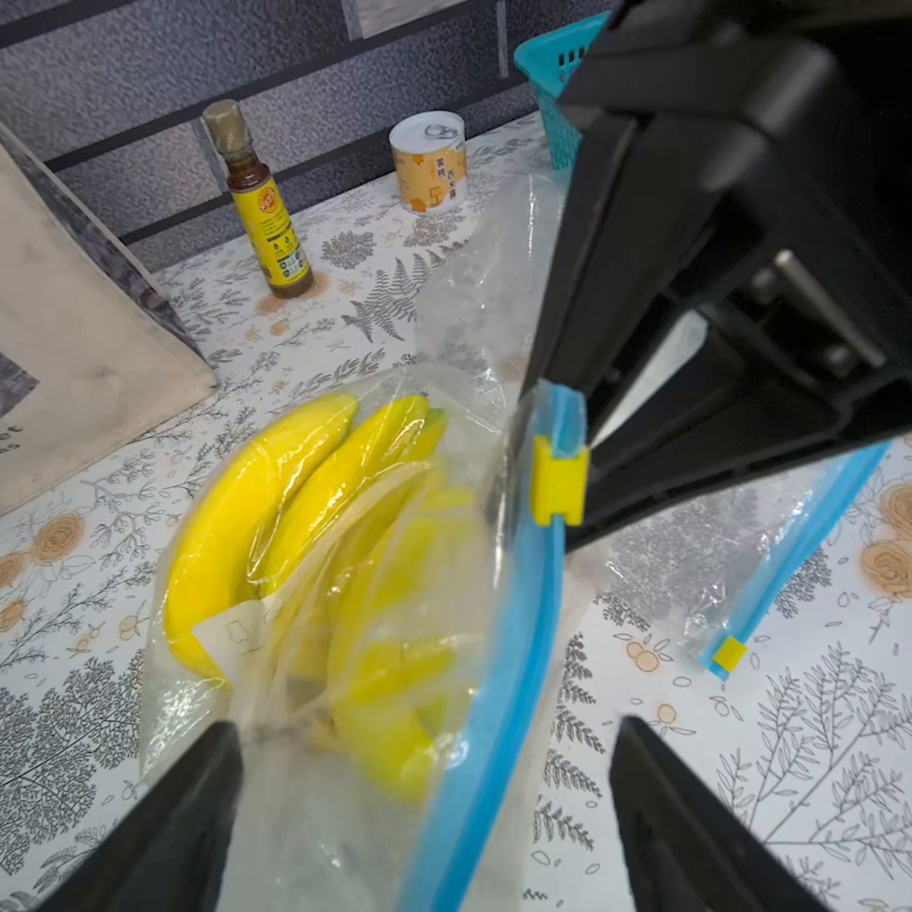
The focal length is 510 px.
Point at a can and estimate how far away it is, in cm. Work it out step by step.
Position in the image: (428, 137)
Edges: (396, 168), (465, 154)
Size in pixels = √((465 - 396)² + (168 - 154)²) = 70 px
True size ≈ 6.9 cm
Distance = focal length × true size / size in pixels = 510 × 6.9 / 70 = 50.3 cm
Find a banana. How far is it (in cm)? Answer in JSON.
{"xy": [266, 473], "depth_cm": 22.4}
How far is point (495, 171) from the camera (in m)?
0.560
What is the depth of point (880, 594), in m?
0.268
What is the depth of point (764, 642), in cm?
26.6
